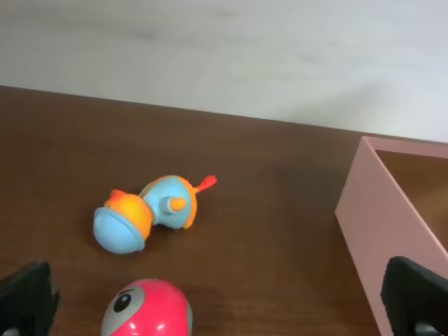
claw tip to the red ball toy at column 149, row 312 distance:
14.1 centimeters
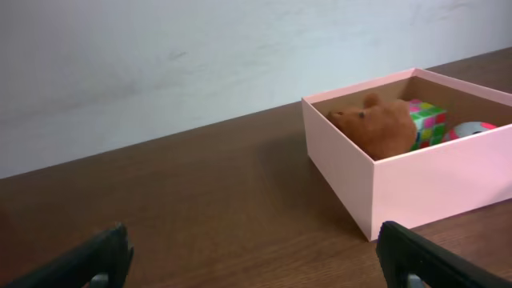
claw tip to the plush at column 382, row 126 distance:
29.2 centimeters
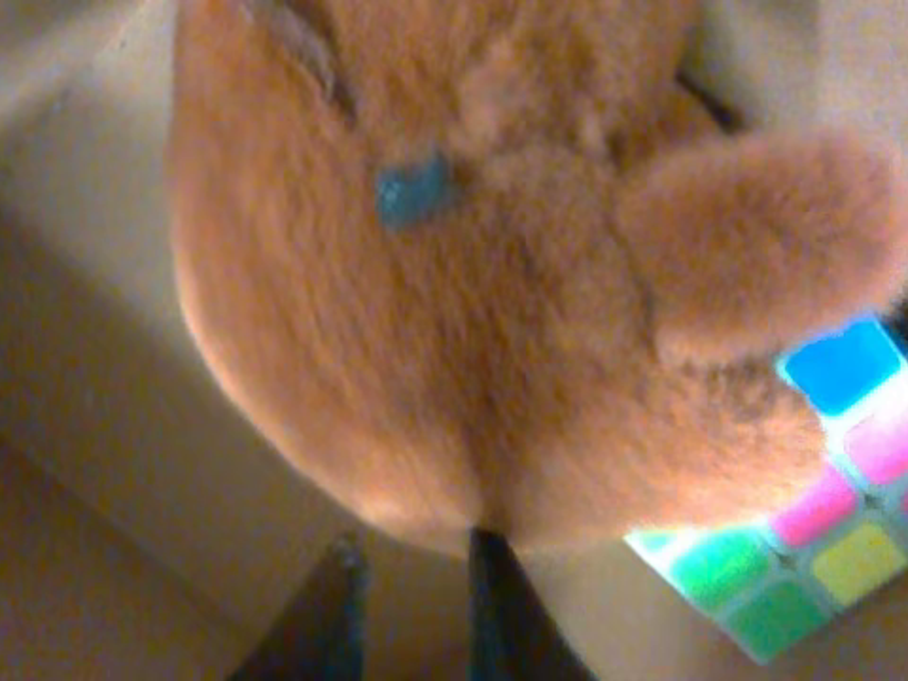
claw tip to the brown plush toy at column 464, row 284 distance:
4.6 centimeters
